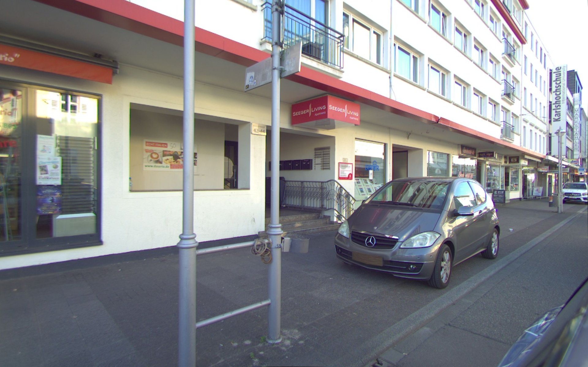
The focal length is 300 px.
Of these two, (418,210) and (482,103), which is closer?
(418,210)

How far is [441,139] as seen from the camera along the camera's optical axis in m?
14.2

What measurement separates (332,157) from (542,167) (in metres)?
27.2

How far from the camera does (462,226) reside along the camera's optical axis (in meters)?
4.72

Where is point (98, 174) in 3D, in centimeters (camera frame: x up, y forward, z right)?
(9, 505, -318)

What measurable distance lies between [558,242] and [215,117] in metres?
9.08

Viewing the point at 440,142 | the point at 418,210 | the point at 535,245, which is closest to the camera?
the point at 418,210

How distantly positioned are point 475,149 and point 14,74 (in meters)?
19.0

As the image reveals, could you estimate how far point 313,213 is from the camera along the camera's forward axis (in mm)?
9112

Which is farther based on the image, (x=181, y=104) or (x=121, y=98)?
(x=181, y=104)

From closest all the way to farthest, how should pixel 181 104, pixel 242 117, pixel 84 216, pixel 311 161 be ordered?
1. pixel 84 216
2. pixel 181 104
3. pixel 242 117
4. pixel 311 161

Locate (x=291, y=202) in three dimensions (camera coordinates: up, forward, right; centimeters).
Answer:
(-75, 1028, 4)

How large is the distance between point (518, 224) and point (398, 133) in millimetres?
5057

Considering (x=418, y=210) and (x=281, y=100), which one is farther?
(x=418, y=210)

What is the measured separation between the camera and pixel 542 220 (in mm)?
11788

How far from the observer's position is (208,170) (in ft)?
27.5

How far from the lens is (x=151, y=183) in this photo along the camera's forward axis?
7.45 m

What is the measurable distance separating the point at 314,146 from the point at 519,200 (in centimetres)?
2153

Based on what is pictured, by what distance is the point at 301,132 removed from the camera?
867 centimetres

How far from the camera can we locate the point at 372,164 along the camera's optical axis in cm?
1052

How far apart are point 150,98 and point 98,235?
7.95 ft

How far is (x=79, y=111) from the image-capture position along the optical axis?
4935 millimetres

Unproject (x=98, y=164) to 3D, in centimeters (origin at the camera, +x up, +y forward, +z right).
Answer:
(24, 502, -316)
